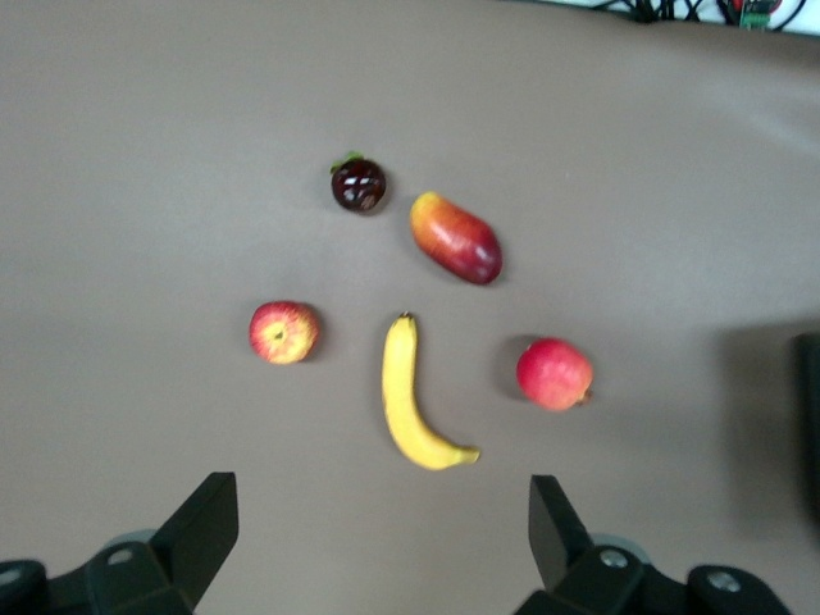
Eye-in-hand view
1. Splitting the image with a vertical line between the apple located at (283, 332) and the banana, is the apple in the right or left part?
Left
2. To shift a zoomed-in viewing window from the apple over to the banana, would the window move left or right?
Right
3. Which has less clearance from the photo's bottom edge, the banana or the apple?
The banana
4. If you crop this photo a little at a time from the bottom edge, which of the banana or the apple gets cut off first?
The banana
